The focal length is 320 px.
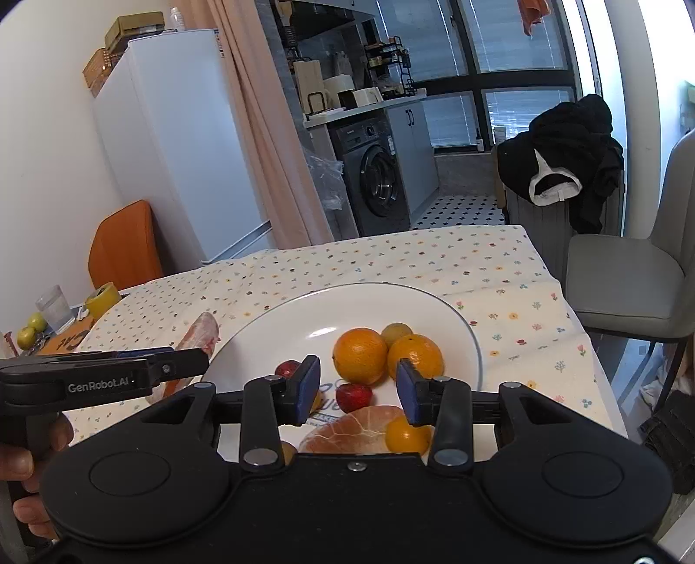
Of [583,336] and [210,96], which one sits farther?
[210,96]

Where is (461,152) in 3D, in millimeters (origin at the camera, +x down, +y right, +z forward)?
(-1123, 858, 2432)

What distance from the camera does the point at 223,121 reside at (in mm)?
1003

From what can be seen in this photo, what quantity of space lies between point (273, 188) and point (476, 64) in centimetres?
198.5

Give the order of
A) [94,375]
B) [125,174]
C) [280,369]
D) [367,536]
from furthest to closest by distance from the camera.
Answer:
[125,174] → [280,369] → [94,375] → [367,536]

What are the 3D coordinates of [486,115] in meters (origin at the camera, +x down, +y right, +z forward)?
(-1.371, 1.023, 2.174)

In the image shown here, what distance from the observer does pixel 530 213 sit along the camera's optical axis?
963mm

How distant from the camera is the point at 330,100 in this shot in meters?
1.706

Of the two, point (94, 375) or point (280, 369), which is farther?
point (280, 369)

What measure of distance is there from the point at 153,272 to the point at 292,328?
975mm

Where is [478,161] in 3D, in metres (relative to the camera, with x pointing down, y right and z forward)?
(-1.006, 0.962, 2.333)

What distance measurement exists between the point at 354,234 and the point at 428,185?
107.2 centimetres

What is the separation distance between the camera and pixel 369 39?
2.209 m

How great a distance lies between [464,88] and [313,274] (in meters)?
2.490

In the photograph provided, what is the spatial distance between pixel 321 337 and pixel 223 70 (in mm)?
1195

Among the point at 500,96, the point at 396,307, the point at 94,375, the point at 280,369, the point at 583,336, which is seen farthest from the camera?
the point at 500,96

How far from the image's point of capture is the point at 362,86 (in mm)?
2359

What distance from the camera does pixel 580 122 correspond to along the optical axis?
2.431 feet

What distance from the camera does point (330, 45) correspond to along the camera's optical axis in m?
2.138

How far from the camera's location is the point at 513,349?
0.225 meters

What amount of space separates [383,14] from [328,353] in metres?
3.045

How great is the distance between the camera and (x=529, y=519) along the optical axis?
0.117 feet

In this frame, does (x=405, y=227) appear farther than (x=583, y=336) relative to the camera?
Yes
